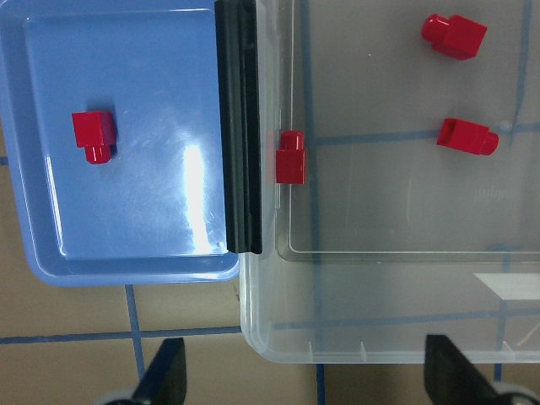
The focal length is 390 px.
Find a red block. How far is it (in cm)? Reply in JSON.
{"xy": [456, 35], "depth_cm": 39.9}
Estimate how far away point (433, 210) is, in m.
0.474
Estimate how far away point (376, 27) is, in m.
0.428
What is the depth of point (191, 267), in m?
0.480
